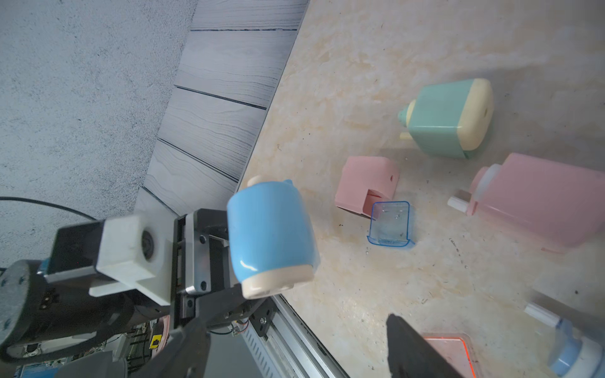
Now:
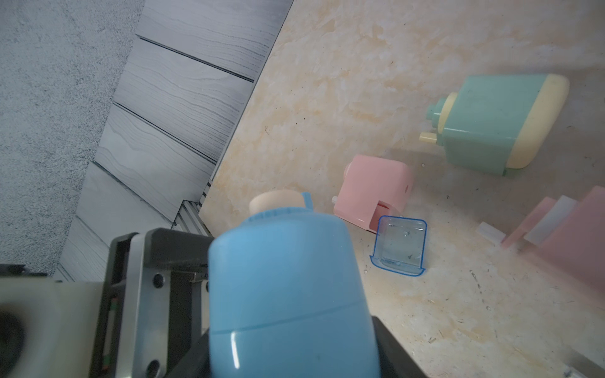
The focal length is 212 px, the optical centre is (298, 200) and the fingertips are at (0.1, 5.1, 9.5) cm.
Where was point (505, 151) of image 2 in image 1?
[455, 137]
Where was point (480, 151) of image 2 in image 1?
[438, 139]
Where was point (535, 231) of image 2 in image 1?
[477, 192]
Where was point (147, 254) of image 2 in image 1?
[195, 223]
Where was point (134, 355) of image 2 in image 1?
[194, 276]
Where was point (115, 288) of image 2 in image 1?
[179, 243]
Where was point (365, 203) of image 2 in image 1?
[358, 192]
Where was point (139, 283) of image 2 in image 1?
[192, 237]
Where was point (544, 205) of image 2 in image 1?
[481, 172]
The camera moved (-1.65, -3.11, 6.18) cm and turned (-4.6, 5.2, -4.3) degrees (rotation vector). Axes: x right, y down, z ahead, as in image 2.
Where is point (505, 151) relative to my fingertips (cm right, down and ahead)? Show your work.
In image 1: (455, 137)
Lens distortion: small
Corrected for the turn = (455, 137) rotated by (4.6, -5.2, 4.3) degrees = (435, 133)
Disparity in x = 435 − 505 = -70 px
Pixels from centre = 435 − 298 = 137 px
Depth = (focal length × move right − pixels from centre × move ahead) / disparity = (212 × (-1.65) − 137 × 6.18) / (-70) = (-349.8 − 846.66) / (-70) = -1196.46 / (-70) = 17.1 cm
Right of the camera ≈ 16.8 cm
Down from the camera ≈ -3.8 cm
Offset = (right, down, depth) − fingertips = (16.8, -3.8, 17.1) − (0.1, 5.1, 9.5) = (16.7, -8.9, 7.6) cm
Between the fingers? no
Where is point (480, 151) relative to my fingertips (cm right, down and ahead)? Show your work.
In image 1: (438, 139)
Lens distortion: small
Corrected for the turn = (438, 139) rotated by (4.6, -5.2, 4.3) degrees = (419, 134)
Disparity in x = 419 − 480 = -61 px
Pixels from centre = 419 − 298 = 121 px
Depth = (focal length × move right − pixels from centre × move ahead) / disparity = (212 × (-1.65) − 121 × 6.18) / (-61) = (-349.8 − 747.78) / (-61) = -1097.58 / (-61) = 18.0 cm
Right of the camera ≈ 15.5 cm
Down from the camera ≈ -4.0 cm
Offset = (right, down, depth) − fingertips = (15.5, -4.0, 18.0) − (0.1, 5.1, 9.5) = (15.4, -9.1, 8.5) cm
Between the fingers? no
